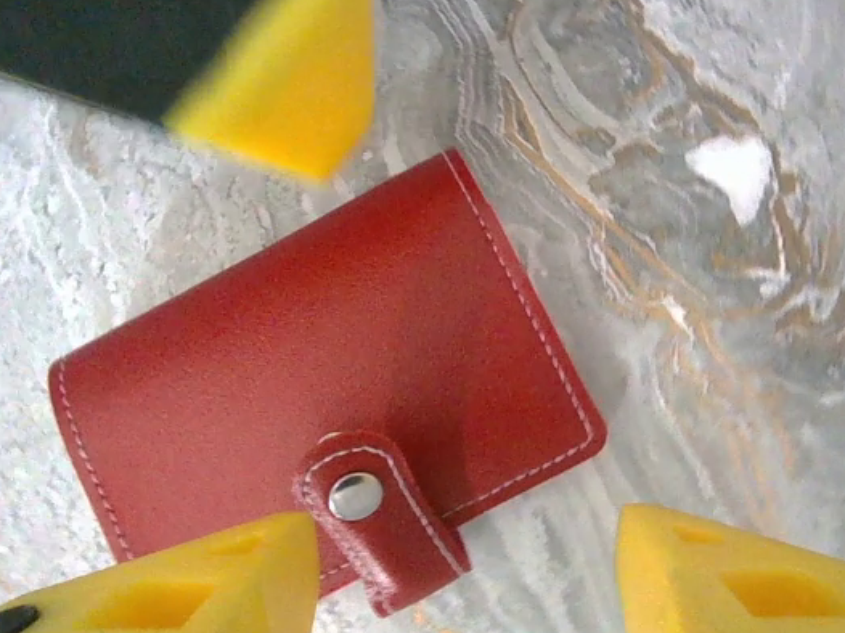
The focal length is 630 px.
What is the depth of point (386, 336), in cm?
13.2
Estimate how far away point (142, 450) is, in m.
0.133
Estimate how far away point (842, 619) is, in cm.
6.1
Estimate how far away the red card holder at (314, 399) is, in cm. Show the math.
Real size: about 10.3 cm
Opposite edges: (101, 524), (536, 294)
Size in pixels = sqrt((536 - 101)^2 + (524 - 294)^2) = 492 px
Distance = focal length * real size / size in pixels = 630 * 10.3 / 492 = 13.2 cm
